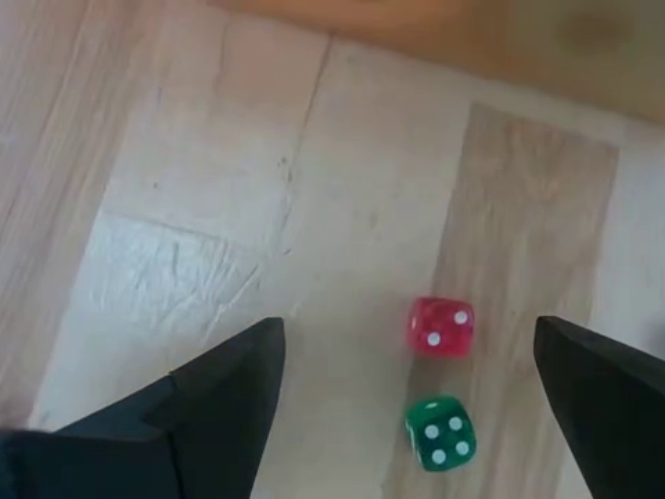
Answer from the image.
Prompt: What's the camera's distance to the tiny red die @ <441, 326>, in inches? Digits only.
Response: 4.1

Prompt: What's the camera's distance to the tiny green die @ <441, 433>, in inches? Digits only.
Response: 4.0

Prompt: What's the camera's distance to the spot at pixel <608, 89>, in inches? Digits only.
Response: 4.6

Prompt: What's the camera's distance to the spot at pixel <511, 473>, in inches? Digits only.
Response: 4.5

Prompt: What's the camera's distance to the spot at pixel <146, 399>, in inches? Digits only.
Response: 2.7

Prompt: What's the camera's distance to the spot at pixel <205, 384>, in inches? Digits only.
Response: 2.8

